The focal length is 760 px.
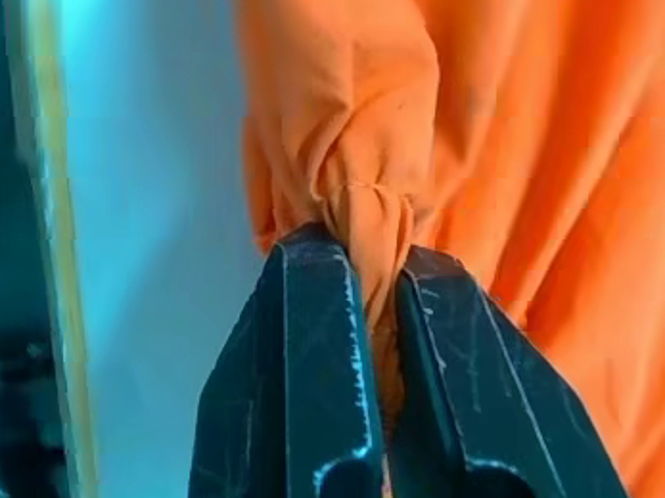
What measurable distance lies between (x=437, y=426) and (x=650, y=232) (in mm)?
79

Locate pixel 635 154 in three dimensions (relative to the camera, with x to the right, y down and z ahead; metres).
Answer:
(0.050, -0.016, 0.125)

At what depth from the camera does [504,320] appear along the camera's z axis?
7.6 cm

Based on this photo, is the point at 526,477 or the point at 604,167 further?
the point at 604,167

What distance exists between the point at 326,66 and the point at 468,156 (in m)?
0.026

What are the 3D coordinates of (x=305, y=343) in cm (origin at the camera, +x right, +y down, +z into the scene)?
(-0.2, 0.9, 6.9)

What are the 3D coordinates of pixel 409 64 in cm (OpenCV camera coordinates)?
(0.9, -2.2, 8.9)

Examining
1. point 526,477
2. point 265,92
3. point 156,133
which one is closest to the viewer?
point 526,477

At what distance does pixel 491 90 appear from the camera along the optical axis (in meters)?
0.098

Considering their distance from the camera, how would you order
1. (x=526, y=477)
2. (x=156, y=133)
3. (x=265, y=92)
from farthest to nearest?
(x=156, y=133)
(x=265, y=92)
(x=526, y=477)

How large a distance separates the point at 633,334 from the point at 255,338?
0.281 ft

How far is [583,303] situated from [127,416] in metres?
0.084

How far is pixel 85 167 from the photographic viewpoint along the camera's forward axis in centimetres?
12.1

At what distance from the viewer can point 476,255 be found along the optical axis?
11.1 cm

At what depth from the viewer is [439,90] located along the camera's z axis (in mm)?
98

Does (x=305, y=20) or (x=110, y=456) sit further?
(x=110, y=456)

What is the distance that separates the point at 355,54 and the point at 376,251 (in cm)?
2.3

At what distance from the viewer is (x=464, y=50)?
0.096 meters

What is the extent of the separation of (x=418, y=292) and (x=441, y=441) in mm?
18

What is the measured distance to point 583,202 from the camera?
0.120 m

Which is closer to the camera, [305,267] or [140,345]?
[305,267]

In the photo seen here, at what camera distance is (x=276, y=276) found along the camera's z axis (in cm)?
7.7

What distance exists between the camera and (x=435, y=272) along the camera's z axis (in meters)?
0.081
